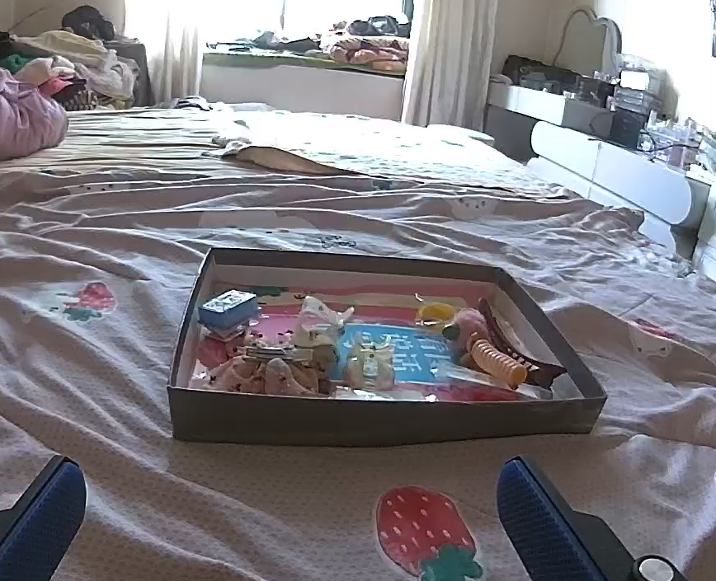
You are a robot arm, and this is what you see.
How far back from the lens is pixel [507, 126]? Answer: 9.0 feet
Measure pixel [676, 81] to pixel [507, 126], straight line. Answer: 3.5 feet
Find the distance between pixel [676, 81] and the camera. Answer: 6.1 feet
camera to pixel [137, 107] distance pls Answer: 8.0 feet
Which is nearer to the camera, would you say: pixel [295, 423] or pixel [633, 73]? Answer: pixel [295, 423]
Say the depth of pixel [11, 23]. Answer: 7.2 feet
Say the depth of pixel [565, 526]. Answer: 0.3 feet
